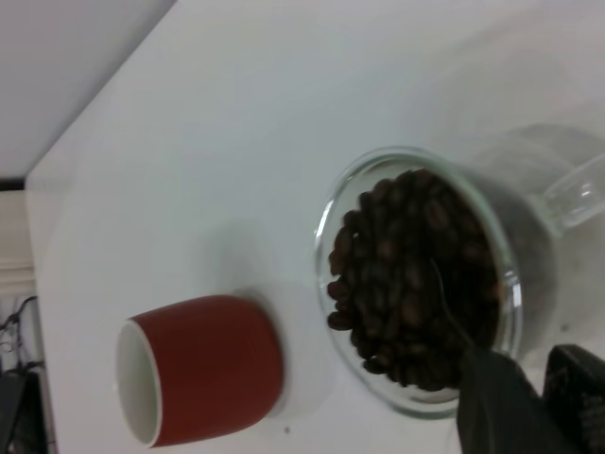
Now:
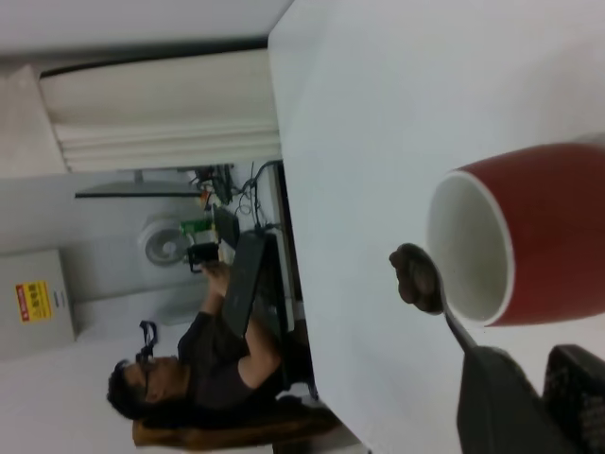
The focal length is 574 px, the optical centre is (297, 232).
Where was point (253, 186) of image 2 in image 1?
[16, 321]
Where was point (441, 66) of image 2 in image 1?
[155, 227]
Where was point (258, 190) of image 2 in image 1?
[21, 325]
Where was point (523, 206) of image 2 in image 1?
[168, 348]
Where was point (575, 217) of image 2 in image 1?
[209, 354]
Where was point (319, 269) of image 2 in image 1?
[69, 407]
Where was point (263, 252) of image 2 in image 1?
[23, 393]
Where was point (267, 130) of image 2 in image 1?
[24, 267]
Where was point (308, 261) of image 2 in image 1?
[60, 400]
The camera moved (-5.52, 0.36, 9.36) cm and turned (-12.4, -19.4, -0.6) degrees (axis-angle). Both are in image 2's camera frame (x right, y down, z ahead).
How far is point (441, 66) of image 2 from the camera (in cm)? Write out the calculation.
In image 1: (155, 227)
Lens distortion: small
Corrected for the turn = (155, 227) rotated by (12.4, 19.4, 0.6) degrees = (353, 101)
Shift in x = 353 - 441 = -88 px
Pixels from centre = 353 - 297 = 56 px
Depth = (focal length * move right - pixels from centre * move ahead) / shift = (574 * (-5.52) - 56 * 9.36) / (-88) = (-3168.48 - 524.16) / (-88) = -3692.64 / (-88) = 42.0 cm
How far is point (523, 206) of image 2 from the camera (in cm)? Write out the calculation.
In image 1: (168, 348)
Lens distortion: small
Corrected for the turn = (168, 348) rotated by (12.4, 19.4, 0.6) degrees = (366, 220)
Shift in x = 366 - 523 = -157 px
Pixels from centre = 366 - 297 = 69 px
Depth = (focal length * move right - pixels from centre * move ahead) / shift = (574 * (-5.52) - 69 * 9.36) / (-157) = (-3168.48 - 645.84) / (-157) = -3814.32 / (-157) = 24.3 cm
